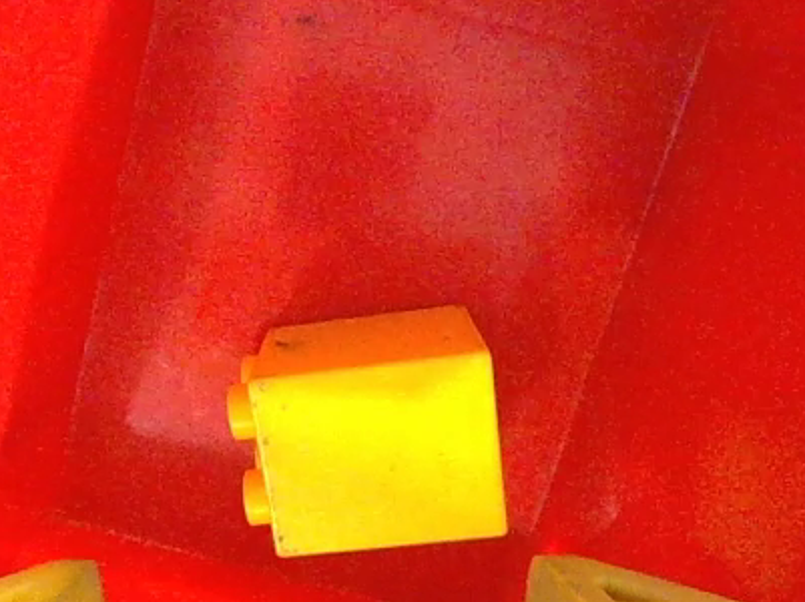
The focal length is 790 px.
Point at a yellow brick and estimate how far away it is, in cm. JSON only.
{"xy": [370, 414], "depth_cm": 12.5}
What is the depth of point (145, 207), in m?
0.150
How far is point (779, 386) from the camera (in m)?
0.100
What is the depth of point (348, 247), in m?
0.150
